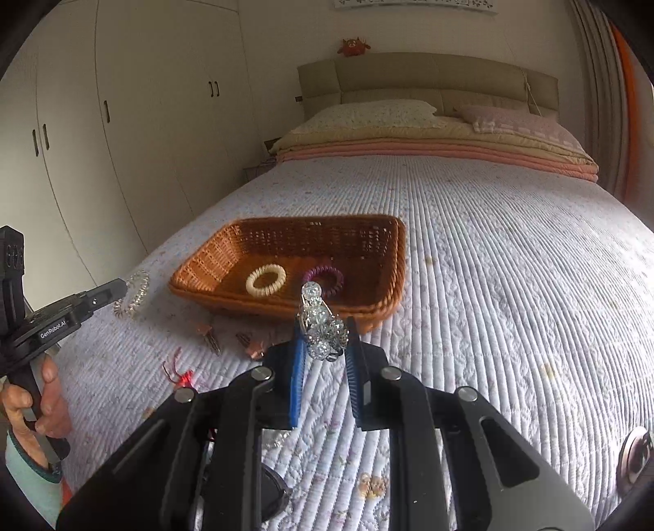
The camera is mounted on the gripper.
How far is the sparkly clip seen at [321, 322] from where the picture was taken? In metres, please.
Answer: 0.116 m
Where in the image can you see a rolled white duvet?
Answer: no rolled white duvet in view
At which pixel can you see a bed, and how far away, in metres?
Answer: [511, 266], 0.310 m
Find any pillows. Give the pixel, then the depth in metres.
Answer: [375, 112], 1.038 m
